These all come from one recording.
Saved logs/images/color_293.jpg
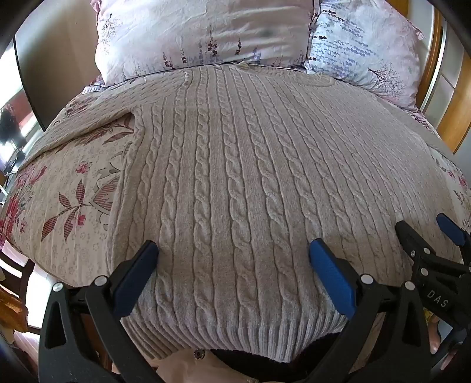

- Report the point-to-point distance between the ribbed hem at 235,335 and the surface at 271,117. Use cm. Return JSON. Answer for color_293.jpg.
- {"answer_cm": 20}
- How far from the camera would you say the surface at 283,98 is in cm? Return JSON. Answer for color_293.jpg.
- {"answer_cm": 22}
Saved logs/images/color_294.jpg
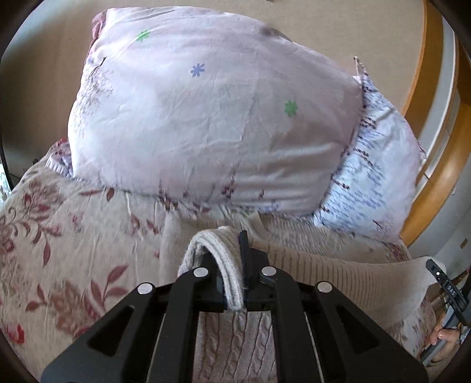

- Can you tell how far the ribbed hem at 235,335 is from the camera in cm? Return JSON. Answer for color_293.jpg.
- {"answer_cm": 8}
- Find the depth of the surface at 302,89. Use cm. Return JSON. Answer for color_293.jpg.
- {"answer_cm": 25}
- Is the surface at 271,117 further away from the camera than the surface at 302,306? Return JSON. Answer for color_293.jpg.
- {"answer": true}
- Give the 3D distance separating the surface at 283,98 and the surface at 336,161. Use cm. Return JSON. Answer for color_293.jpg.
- {"answer_cm": 12}
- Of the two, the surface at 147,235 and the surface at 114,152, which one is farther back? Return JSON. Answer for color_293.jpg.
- {"answer": "surface at 114,152"}
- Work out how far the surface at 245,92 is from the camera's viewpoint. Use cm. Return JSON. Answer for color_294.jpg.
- {"answer_cm": 20}
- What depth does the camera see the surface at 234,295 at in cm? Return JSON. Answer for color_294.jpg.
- {"answer_cm": 7}
